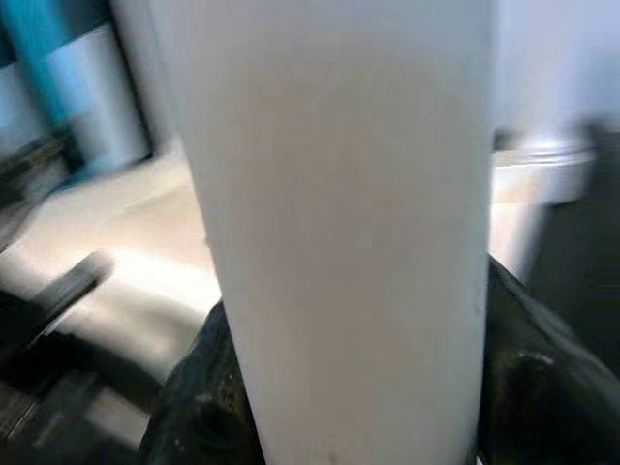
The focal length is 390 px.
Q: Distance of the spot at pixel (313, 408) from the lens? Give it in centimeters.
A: Roughly 5.6 centimeters from the viewpoint.
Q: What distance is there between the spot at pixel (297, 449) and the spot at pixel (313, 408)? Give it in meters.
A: That's roughly 0.009 meters.
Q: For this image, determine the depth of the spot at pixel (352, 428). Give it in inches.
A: Its depth is about 2.2 inches.
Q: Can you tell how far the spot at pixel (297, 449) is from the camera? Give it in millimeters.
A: Estimated at 59 millimeters.
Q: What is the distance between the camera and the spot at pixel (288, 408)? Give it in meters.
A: Around 0.057 meters.
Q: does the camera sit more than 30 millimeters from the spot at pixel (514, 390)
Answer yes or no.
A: yes
